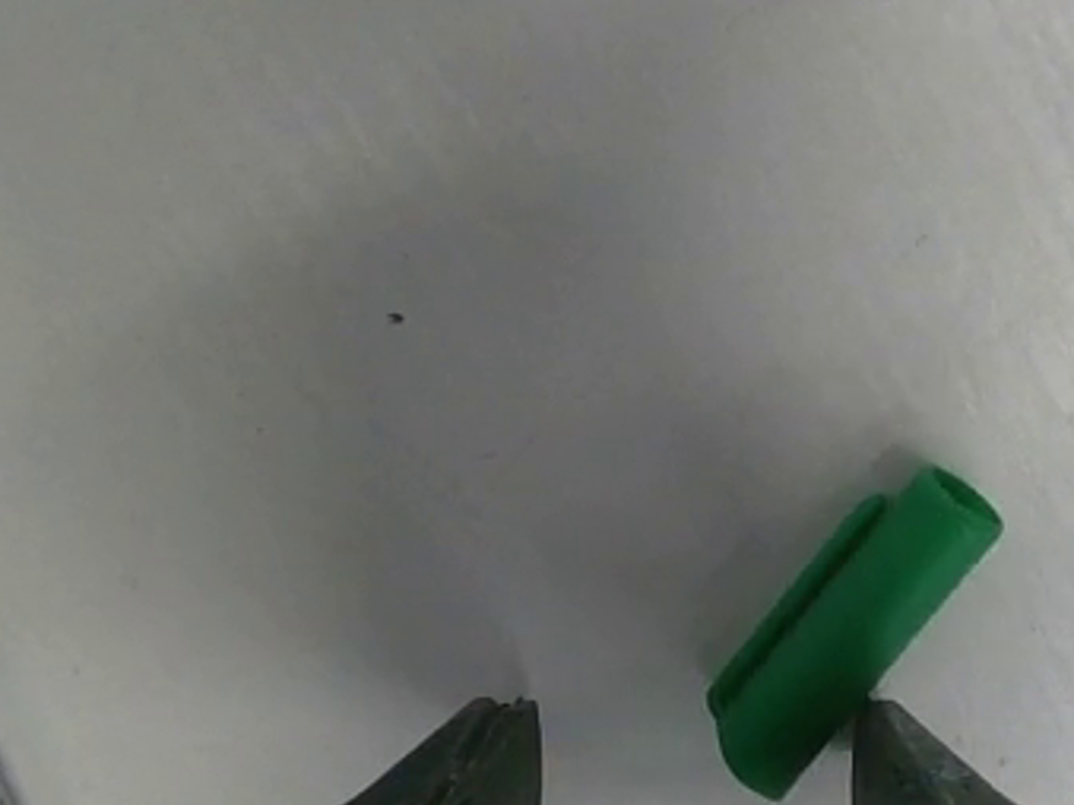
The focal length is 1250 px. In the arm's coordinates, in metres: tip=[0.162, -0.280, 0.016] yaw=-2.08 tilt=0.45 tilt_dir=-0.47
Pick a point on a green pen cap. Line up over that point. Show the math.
Green pen cap: at (901, 549)
Going straight down, the gripper lands at: (690, 714)
Error right in the picture ~ 0.023 m
Error up in the picture ~ 0.025 m
Picture right, in the arm's axes = (cos(yaw), sin(yaw)) = (cos(-2.08), sin(-2.08)) = (-0.487, -0.873)
Picture up, in the arm's axes = (-sin(yaw), cos(yaw)) = (0.873, -0.487)
Move = error right * picture right + error up * picture up = 0.023 * (-0.487, -0.873) + 0.025 * (0.873, -0.487) = (0.011, -0.032) m
New position = tip + move = (0.162, -0.280) + (0.011, -0.032) = (0.173, -0.312) m
Distance to move = sqrt(0.011**2 + (-0.032)**2) = 0.034 m
Lined up to begin with (within 0.02 m)? 0.034 >= 0.02, so no
